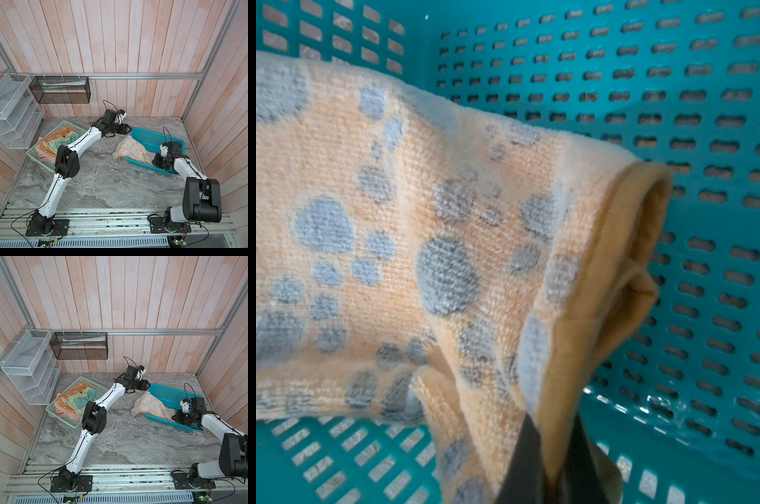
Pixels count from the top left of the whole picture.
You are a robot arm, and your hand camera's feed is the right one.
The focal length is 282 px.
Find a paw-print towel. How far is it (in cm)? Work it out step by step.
Position in the image: (339, 217)
Edge pixels: (336, 414), (431, 94)
Apparent span = sqrt((431 - 336)^2 + (414 - 94)^2) = 334 px
Actual span: about 14.8 cm
Depth = focal length * actual span / apparent span = 282 * 14.8 / 334 = 12.5 cm
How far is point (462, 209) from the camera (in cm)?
10.5
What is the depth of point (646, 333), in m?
0.14
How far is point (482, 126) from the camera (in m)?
0.12
